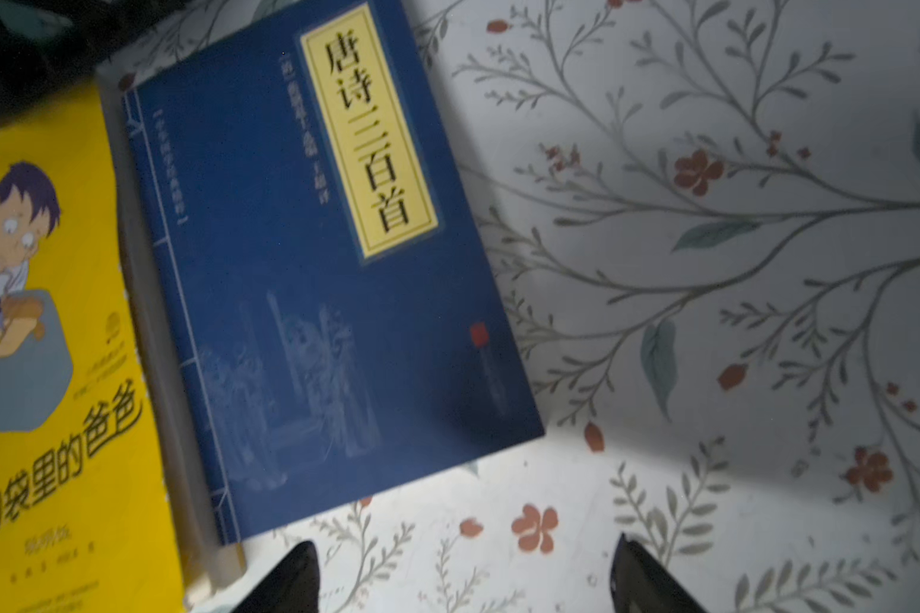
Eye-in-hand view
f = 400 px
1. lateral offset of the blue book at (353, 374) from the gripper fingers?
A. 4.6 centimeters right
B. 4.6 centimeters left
B. 4.6 centimeters left
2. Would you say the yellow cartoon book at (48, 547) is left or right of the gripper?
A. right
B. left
B. left
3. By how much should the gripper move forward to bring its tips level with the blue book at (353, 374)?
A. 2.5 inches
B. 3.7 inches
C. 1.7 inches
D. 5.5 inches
A. 2.5 inches
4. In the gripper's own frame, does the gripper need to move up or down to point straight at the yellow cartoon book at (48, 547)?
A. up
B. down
B. down
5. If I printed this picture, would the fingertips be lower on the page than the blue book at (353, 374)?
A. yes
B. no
A. yes
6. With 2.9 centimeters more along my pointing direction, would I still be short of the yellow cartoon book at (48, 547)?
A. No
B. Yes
B. Yes
